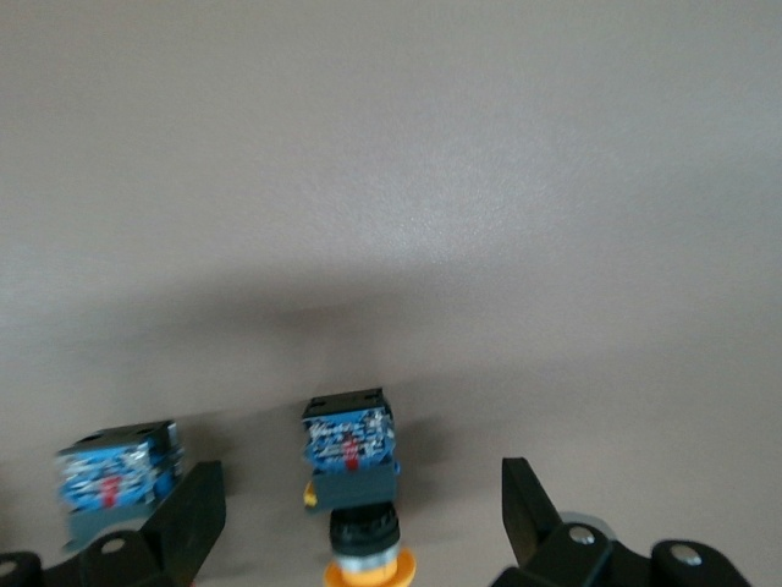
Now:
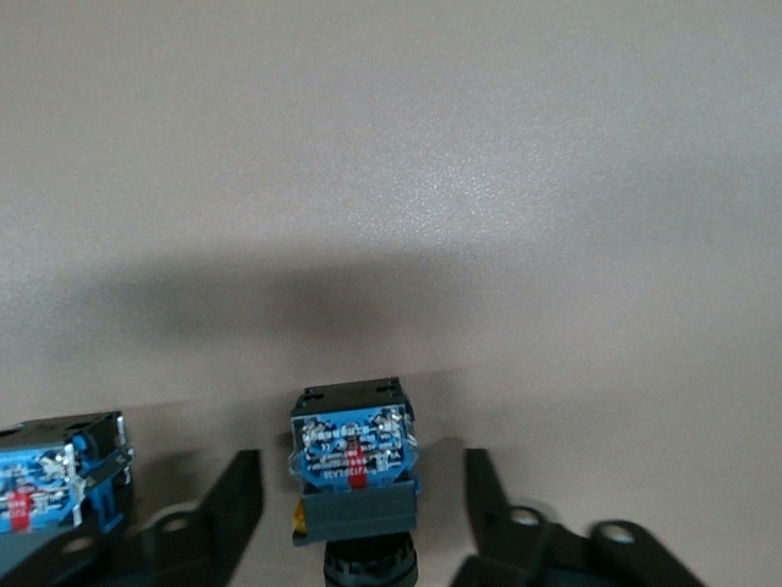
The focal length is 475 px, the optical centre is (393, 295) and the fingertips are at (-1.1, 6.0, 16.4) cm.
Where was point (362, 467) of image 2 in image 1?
[354, 454]
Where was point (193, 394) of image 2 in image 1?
[228, 405]
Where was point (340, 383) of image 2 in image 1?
[337, 393]
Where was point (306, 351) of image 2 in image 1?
[314, 366]
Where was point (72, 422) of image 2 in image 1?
[139, 429]
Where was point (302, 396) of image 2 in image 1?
[309, 404]
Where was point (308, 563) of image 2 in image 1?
[319, 525]
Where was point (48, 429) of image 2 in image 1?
[123, 434]
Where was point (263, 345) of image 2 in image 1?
[280, 365]
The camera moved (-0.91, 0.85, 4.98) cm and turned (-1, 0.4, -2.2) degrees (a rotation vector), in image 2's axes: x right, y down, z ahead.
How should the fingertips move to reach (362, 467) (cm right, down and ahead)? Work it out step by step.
Same point in image 1: (354, 454)
Lens distortion: small
Without the rotation = (354, 454) rotated by (1, -0.4, 2.2) degrees = (345, 443)
Shift in y = 443 − 467 = -24 px
Pixels from centre = 443 − 295 = 148 px
Depth = (focal length × move down − pixels from centre × move ahead) / shift = (475 × 0.85 − 148 × 4.98) / (-24) = (403.75 − 737.04) / (-24) = -333.29 / (-24) = 13.9 cm
Right of the camera = (x − centre x) × depth / focal length = (362 − 393) × 13.9 / 475 = -0.9 cm
Down from the camera = (y − centre y) × depth / focal length = (467 − 295) × 13.9 / 475 = 5.0 cm
Offset = (right, down, depth) − fingertips = (-0.9, 5.0, 13.9) − (-1.1, 6.0, 16.4) = (0.2, -1.0, -2.5) cm
If I closed now, would that point be between the fingertips? maybe
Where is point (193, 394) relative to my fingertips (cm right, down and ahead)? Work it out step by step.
Same point in image 1: (228, 405)
Lens distortion: small
Without the rotation = (228, 405) rotated by (1, -0.4, 2.2) degrees = (221, 390)
Shift in x = 221 − 193 = 28 px
Pixels from centre = 221 − 393 = -172 px
Depth = (focal length × move right − pixels from centre × move ahead) / shift = (475 × (-0.91) − (-172) × 4.98) / 28 = (-432.25 − (-856.56)) / 28 = 424.31 / 28 = 15.2 cm
Right of the camera = (x − centre x) × depth / focal length = (193 − 393) × 15.2 / 475 = -6.4 cm
Down from the camera = (y − centre y) × depth / focal length = (394 − 295) × 15.2 / 475 = 3.2 cm
Offset = (right, down, depth) − fingertips = (-6.4, 3.2, 15.2) − (-1.1, 6.0, 16.4) = (-5.3, -2.8, -1.2) cm
If I closed now, would that point be between the fingertips? no
